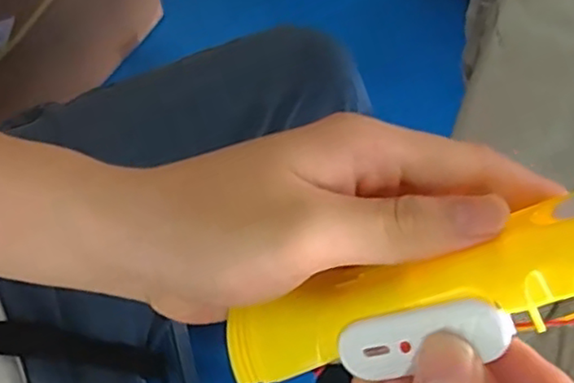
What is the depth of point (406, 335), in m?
0.178
